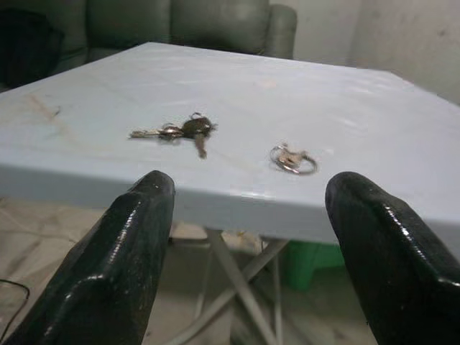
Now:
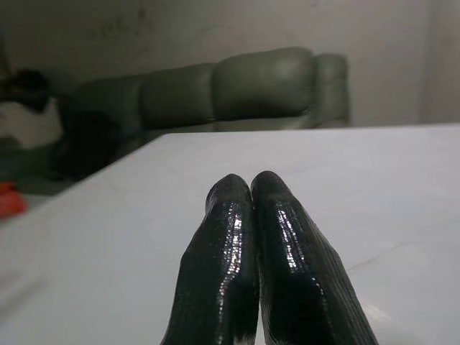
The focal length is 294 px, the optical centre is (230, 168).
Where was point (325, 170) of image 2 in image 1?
[296, 79]
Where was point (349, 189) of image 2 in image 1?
[315, 88]
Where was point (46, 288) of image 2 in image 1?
[145, 102]
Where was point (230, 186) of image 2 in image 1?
on the gripper
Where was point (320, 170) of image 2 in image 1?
[293, 79]
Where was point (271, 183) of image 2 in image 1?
on the gripper
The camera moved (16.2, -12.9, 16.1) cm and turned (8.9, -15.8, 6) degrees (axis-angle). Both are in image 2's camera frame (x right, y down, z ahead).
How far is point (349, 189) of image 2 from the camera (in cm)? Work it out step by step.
Same point in image 1: (315, 88)
Lens distortion: small
Corrected for the turn = (315, 88) rotated by (-8.9, 15.8, -6) degrees = (400, 115)
Shift in y = 115 - 189 = -74 px
Pixels from centre = 115 - 168 = -53 px
Depth = (focal length * move down - pixels from centre * move ahead) / shift = (294 * (-12.9) - (-53) * 16.1) / (-74) = (-3792.6 - (-853.3)) / (-74) = -2939.3 / (-74) = 39.7 cm
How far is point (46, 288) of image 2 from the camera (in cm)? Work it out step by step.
Same point in image 1: (145, 102)
Lens distortion: small
Corrected for the turn = (145, 102) rotated by (-8.9, 15.8, -6) degrees = (226, 155)
Shift in x = 226 - 46 = 180 px
Pixels from centre = 226 - 230 = -4 px
Depth = (focal length * move right - pixels from centre * move ahead) / shift = (294 * 16.2 - (-4) * 16.1) / 180 = (4762.8 - (-64.4)) / 180 = 4827.2 / 180 = 26.8 cm
